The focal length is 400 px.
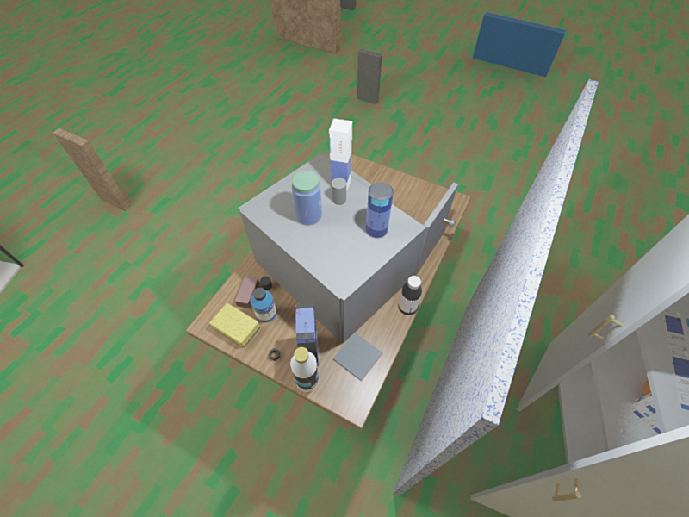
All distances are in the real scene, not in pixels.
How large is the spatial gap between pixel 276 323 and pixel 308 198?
1.200 feet

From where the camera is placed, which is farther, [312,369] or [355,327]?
[355,327]

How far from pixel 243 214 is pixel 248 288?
214 mm

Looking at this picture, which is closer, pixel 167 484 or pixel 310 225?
pixel 310 225

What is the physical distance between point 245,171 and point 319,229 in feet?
4.907

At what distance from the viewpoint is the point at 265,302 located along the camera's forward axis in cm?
99.1

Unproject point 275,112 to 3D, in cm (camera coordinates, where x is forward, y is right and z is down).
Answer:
(260.4, -45.2, -95.1)

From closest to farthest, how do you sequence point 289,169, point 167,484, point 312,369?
point 312,369
point 167,484
point 289,169

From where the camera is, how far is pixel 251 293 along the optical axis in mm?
1073

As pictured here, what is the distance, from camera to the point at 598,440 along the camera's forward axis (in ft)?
4.811

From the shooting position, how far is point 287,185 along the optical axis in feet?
3.377

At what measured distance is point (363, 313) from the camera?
992 millimetres

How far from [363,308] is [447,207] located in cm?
35.2

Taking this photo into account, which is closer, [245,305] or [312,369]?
[312,369]

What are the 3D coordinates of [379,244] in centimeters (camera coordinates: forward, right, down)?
(92.3, 8.1, -3.3)

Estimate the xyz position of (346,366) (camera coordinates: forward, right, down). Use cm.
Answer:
(98.3, 0.5, 26.6)

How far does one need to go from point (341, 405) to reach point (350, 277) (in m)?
0.310

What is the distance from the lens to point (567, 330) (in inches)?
60.42

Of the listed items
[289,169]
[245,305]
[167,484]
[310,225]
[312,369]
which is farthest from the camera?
[289,169]

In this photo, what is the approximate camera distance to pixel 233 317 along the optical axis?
3.373ft

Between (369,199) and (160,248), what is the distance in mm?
1492

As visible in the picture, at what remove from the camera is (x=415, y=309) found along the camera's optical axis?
3.477 feet

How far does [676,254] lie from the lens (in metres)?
0.926
